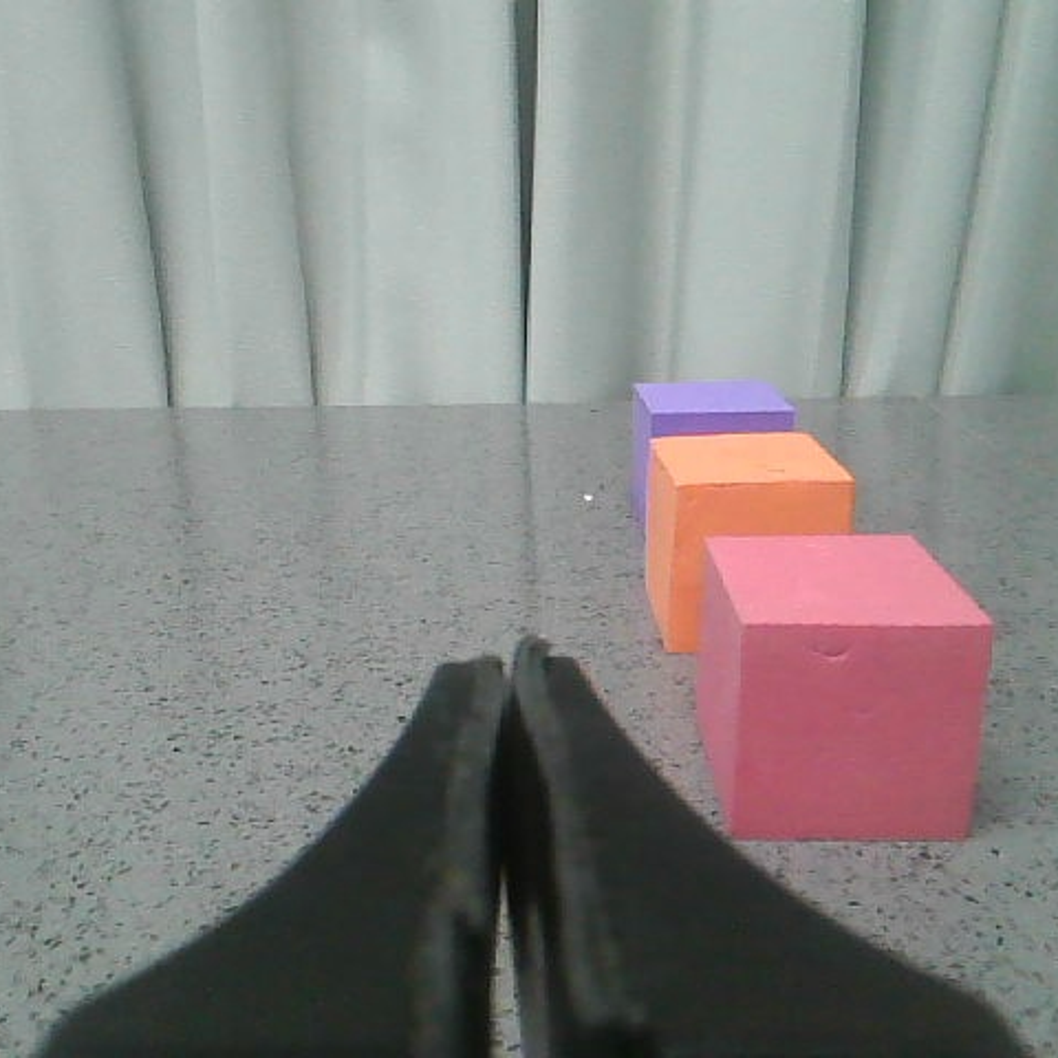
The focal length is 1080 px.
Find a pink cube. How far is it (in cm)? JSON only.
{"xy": [843, 649], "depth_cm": 26.0}
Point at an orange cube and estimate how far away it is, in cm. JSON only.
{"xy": [719, 483], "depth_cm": 35.8}
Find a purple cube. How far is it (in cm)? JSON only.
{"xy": [739, 406], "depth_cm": 46.5}
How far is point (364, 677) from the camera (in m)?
0.36
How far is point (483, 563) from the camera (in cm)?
45.9
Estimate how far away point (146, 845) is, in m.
0.28
